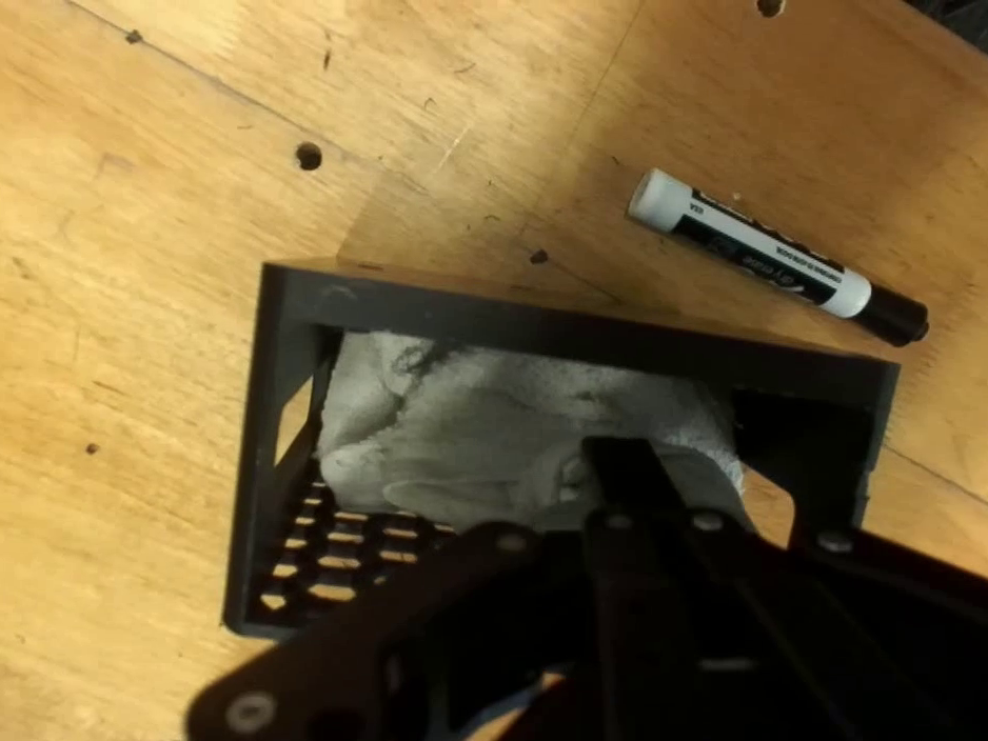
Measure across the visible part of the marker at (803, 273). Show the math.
True size ≈ 12.1 cm
Edge pixels: (636, 189), (925, 334)
Apparent size = √((925 - 636)² + (334 - 189)²) = 323 px
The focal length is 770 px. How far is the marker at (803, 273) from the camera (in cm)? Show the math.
Distance = focal length · true size / apparent size = 770 · 12.1 / 323 = 28.8 cm
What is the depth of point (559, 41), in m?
0.27
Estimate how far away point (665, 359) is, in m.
0.15
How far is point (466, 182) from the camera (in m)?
0.28
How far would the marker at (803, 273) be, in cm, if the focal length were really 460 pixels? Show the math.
Distance = focal length · true size / apparent size = 460 · 12.1 / 323 = 17.2 cm
